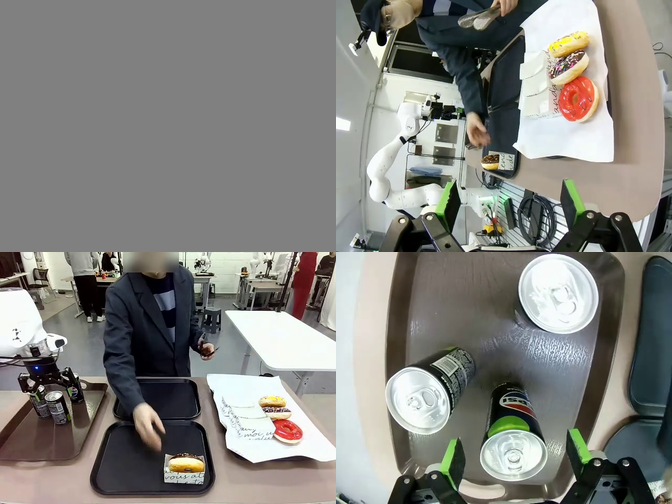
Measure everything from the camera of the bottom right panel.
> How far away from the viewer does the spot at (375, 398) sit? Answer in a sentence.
The spot at (375, 398) sits 10.0 inches from the camera.
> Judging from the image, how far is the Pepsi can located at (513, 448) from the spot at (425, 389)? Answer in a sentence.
The estimated distance from the spot at (425, 389) to the Pepsi can located at (513, 448) is 2.9 inches.
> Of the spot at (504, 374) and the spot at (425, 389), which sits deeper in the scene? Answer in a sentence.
Of the spot at (504, 374) and the spot at (425, 389), the one with the larger depth is the spot at (504, 374).
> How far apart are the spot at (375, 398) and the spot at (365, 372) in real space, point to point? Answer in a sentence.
Measured in 3D, the distance from the spot at (375, 398) to the spot at (365, 372) is 1.7 inches.
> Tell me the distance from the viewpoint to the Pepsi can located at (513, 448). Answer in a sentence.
Relative to the camera, the Pepsi can located at (513, 448) sits at a depth of 5.0 inches.
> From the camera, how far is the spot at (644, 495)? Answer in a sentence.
The camera is separated from the spot at (644, 495) by 2.3 inches.
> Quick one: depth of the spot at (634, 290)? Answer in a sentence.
In this image, the depth of the spot at (634, 290) is roughly 8.1 inches.
